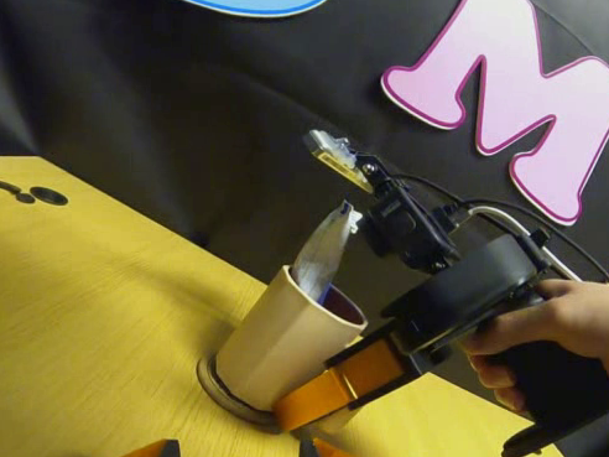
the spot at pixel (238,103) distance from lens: 49.5 cm
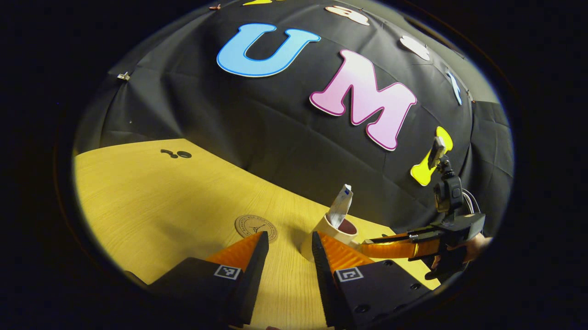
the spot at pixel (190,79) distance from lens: 36.6 cm
